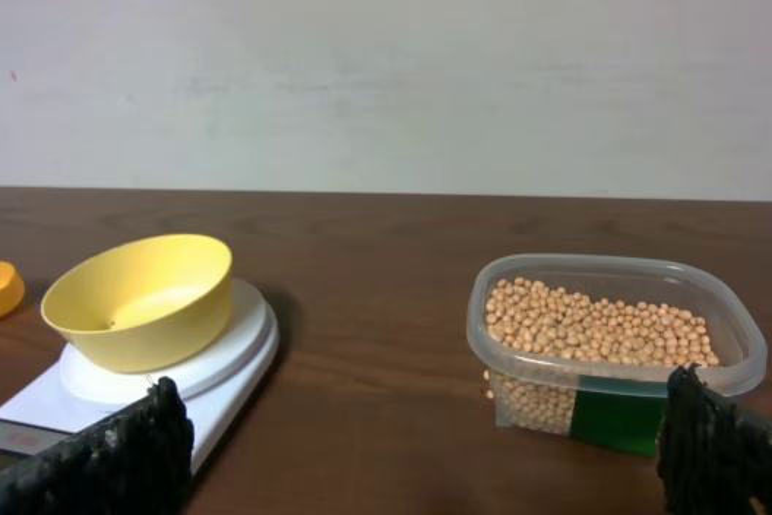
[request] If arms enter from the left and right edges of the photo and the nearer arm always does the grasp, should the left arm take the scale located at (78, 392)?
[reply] yes
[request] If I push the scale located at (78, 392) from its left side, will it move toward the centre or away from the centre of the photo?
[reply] toward the centre
